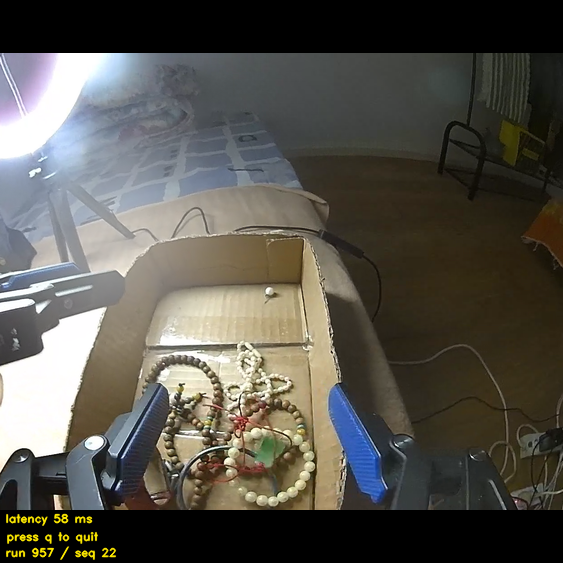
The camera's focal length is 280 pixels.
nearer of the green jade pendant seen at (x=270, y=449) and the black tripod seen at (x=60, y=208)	The green jade pendant
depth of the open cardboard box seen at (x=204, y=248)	0.268m
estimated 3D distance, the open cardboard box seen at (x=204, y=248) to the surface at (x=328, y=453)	0.214m
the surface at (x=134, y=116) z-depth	0.785m
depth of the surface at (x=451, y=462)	0.064m
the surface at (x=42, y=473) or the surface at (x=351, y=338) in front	The surface at (x=42, y=473)
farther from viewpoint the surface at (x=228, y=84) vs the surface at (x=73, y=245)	The surface at (x=228, y=84)
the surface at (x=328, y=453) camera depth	0.145m
